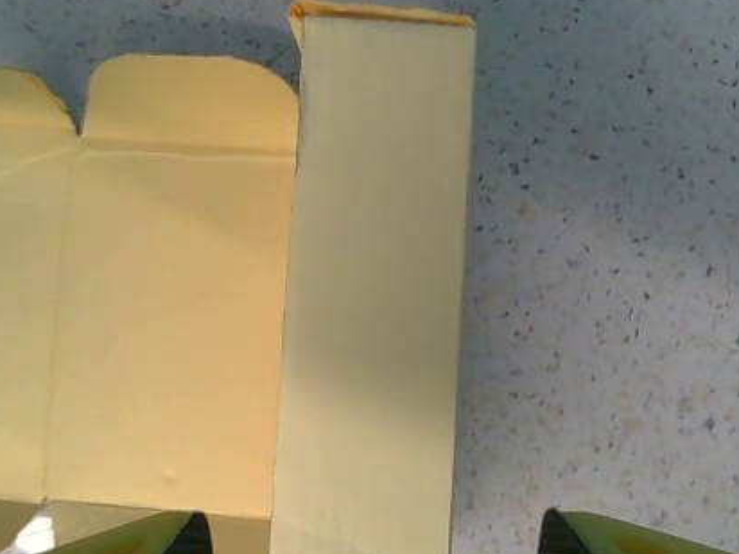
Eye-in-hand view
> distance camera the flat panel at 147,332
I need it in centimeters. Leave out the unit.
26.4
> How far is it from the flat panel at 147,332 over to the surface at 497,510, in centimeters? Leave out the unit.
14.4
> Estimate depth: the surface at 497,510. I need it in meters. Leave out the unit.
0.246
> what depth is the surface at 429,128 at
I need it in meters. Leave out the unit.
0.156
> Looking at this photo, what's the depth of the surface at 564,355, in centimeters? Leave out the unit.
24.8
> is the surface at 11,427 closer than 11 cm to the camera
nope
